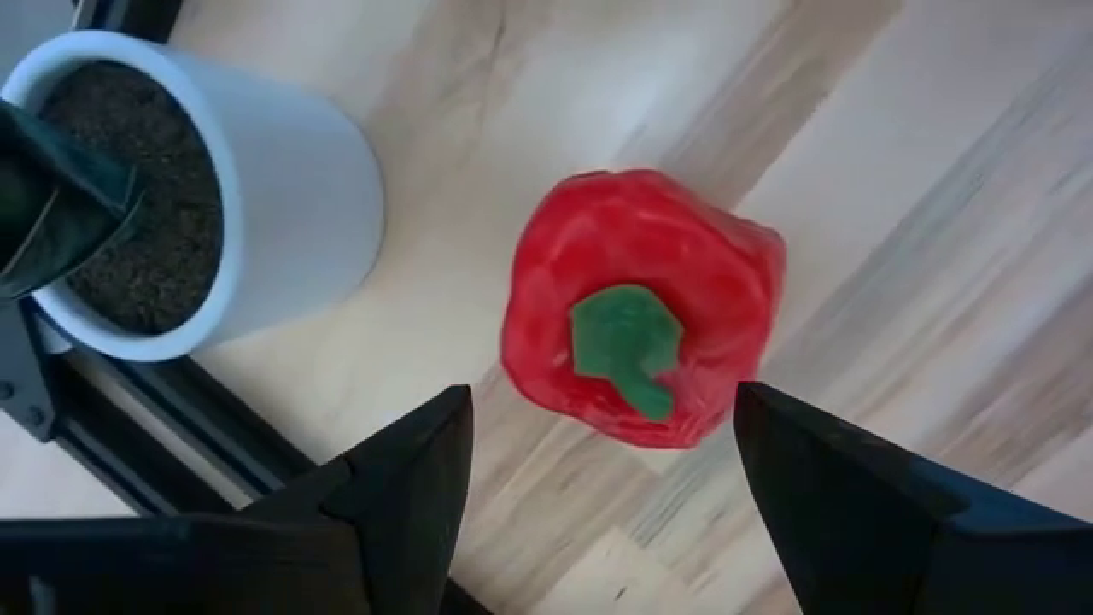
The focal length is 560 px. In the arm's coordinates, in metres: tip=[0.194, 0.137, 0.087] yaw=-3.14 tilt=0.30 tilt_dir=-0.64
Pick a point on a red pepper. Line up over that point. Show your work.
Red pepper: at (641, 333)
Going straight down, the gripper lands at: (618, 377)
Gap right in the image ≈ 0.005 m
Gap up in the image ≈ 0.012 m
Image right, in the arm's axes = (cos(yaw), sin(yaw)) = (cos(-3.14), sin(-3.14)) = (-1.000, -0.002)
Image up, in the arm's axes = (-sin(yaw), cos(yaw)) = (0.002, -1.000)
Move = gap right × image right + gap up × image up = 0.005 × (-1.000, -0.002) + 0.012 × (0.002, -1.000) = (-0.005, -0.012) m
Target = tip + move = (0.194, 0.137) + (-0.005, -0.012) = (0.189, 0.125) m
Length of the move = √((-0.005)² + (-0.012)²) = 0.013 m
Lined up before the move (within 0.02 m)? 0.013 < 0.02, so yes
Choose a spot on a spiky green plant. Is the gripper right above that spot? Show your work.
Spiky green plant: at (65, 192)
Going straight down, the gripper lands at: (618, 377)
Gap right in the image ≈ -0.134 m
Gap up in the image ≈ 0.044 m
Image right, in the arm's axes = (cos(yaw), sin(yaw)) = (cos(-3.14), sin(-3.14)) = (-1.000, -0.002)
Image up, in the arm's axes = (-sin(yaw), cos(yaw)) = (0.002, -1.000)
Move = gap right × image right + gap up × image up = -0.134 × (-1.000, -0.002) + 0.044 × (0.002, -1.000) = (0.134, -0.044) m
Target = tip + move = (0.194, 0.137) + (0.134, -0.044) = (0.328, 0.093) m
Length of the move = √(0.134² + (-0.044)²) = 0.141 m
Lined up (within 0.02 m)? 0.141 ≥ 0.02, so no
